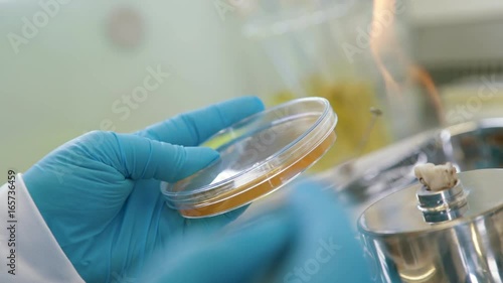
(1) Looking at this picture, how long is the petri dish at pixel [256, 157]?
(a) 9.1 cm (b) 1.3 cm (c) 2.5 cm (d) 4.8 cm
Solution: (a) 9.1 cm
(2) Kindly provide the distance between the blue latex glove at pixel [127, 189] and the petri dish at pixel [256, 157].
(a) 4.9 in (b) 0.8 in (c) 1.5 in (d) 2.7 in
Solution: (d) 2.7 in
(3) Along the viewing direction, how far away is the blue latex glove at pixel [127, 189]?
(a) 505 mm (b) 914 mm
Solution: (a) 505 mm
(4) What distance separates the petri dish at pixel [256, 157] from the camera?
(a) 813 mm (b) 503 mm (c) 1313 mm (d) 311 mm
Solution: (b) 503 mm
